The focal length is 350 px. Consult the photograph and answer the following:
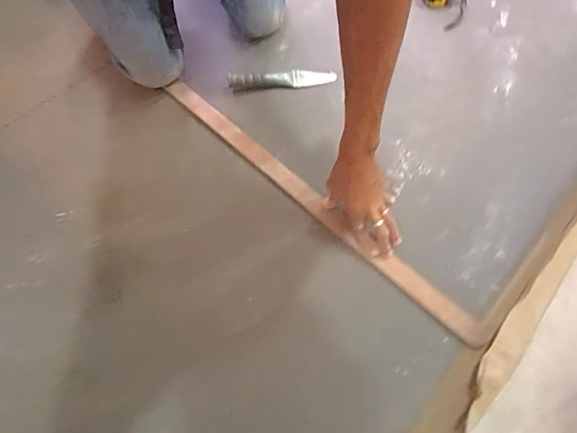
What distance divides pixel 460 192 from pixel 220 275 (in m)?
0.415

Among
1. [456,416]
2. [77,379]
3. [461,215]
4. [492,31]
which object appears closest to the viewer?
[456,416]

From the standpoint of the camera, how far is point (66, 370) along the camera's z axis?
1.593 ft

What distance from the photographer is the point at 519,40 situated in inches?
26.25

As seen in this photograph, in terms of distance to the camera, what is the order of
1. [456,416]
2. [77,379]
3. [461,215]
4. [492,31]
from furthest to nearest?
[492,31] → [461,215] → [77,379] → [456,416]

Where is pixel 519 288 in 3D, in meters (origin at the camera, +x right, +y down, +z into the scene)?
(0.341, 0.106, 0.481)

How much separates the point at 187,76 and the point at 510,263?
27.24 inches

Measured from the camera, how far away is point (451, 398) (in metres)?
0.434

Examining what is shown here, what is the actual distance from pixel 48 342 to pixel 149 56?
0.545 m

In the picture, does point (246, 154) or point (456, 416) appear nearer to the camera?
point (456, 416)

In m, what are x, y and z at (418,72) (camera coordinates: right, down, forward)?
(0.260, -0.285, 0.670)

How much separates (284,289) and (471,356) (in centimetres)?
28.4

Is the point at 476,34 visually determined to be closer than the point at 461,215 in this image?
No

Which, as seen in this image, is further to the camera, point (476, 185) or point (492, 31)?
point (492, 31)

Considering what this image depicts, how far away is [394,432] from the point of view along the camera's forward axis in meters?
0.443

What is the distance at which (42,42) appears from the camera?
832mm

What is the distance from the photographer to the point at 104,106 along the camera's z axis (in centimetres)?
70.2

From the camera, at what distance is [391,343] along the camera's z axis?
503 millimetres

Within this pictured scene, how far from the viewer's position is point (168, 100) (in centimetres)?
68.6

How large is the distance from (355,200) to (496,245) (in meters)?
0.245

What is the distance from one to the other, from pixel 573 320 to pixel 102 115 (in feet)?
2.834

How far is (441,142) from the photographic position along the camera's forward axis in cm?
60.2

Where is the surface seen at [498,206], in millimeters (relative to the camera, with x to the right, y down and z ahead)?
(343, -17, 536)
